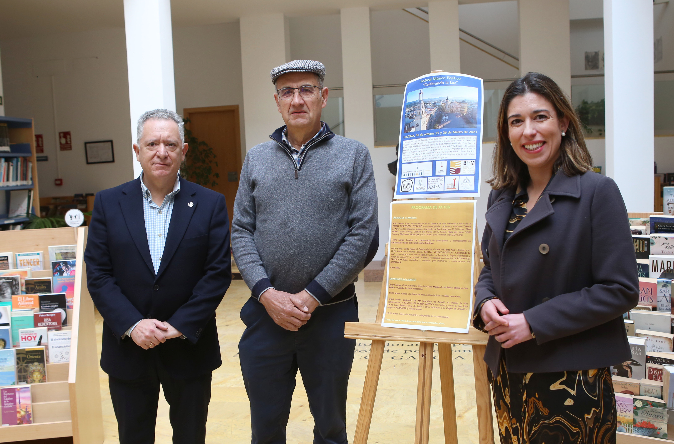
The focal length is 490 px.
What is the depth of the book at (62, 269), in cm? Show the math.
Endpoints: (51, 268), (75, 268)
Actual size ≈ 12.6 cm
Size in pixels = 75 − 51 = 24 px
Depth = focal length × actual size / size in pixels = 490 × 12.6 / 24 = 257.2 cm
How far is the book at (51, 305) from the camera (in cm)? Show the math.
Endpoints: (63, 292), (63, 325)
Actual size ≈ 16.9 cm
Size in pixels = 325 − 292 = 33 px
Depth = focal length × actual size / size in pixels = 490 × 16.9 / 33 = 250.9 cm
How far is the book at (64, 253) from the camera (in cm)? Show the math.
Endpoints: (48, 253), (76, 251)
Actual size ≈ 14.8 cm
Size in pixels = √((76 − 48)² + (253 − 251)²) = 28 px
Depth = focal length × actual size / size in pixels = 490 × 14.8 / 28 = 259.0 cm
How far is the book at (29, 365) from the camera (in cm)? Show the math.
Endpoints: (30, 347), (30, 383)
Actual size ≈ 18.1 cm
Size in pixels = 383 − 347 = 36 px
Depth = focal length × actual size / size in pixels = 490 × 18.1 / 36 = 246.4 cm
